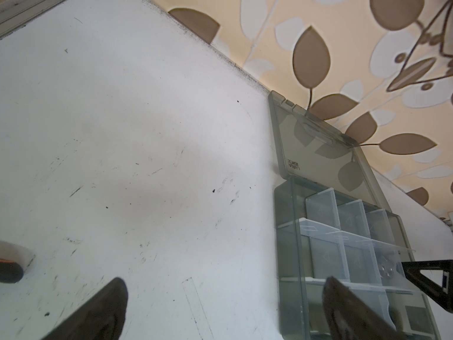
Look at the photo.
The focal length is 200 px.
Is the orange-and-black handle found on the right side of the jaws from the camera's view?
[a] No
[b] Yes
a
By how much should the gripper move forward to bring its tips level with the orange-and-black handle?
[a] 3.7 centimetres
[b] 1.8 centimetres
a
